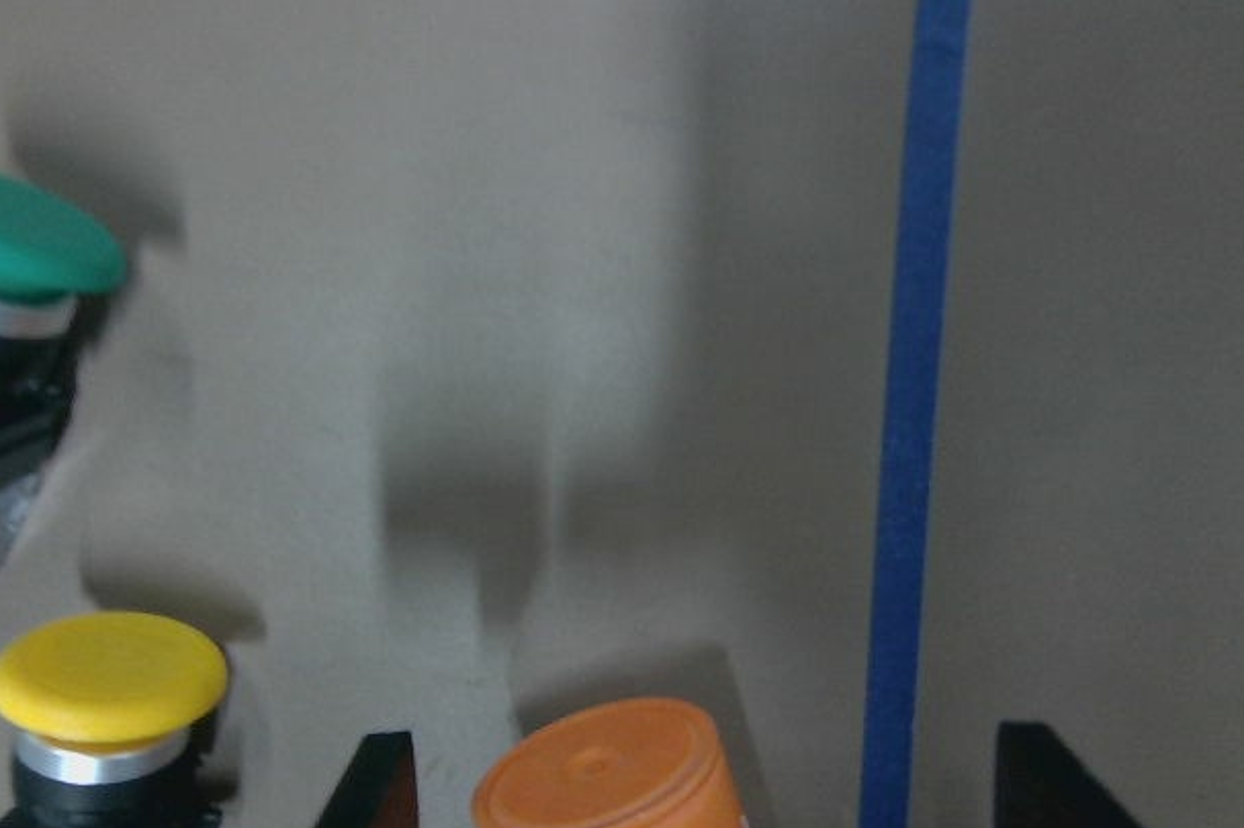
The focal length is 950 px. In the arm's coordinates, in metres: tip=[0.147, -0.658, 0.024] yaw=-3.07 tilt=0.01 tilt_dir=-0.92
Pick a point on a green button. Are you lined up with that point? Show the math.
Green button: at (33, 248)
Spot straight below the gripper: (697, 750)
Offset right in the picture ~ -0.108 m
Offset up in the picture ~ 0.087 m
Picture right, in the arm's axes = (cos(yaw), sin(yaw)) = (cos(-3.07), sin(-3.07)) = (-0.997, -0.072)
Picture up, in the arm's axes = (-sin(yaw), cos(yaw)) = (0.072, -0.997)
Move = offset right * picture right + offset up * picture up = -0.108 * (-0.997, -0.072) + 0.087 * (0.072, -0.997) = (0.114, -0.079) m
Target = tip + move = (0.147, -0.658) + (0.114, -0.079) = (0.261, -0.737) m
Distance to move = sqrt(0.114**2 + (-0.079)**2) = 0.139 m
Lined up (within 0.02 m)? 0.139 >= 0.02, so no
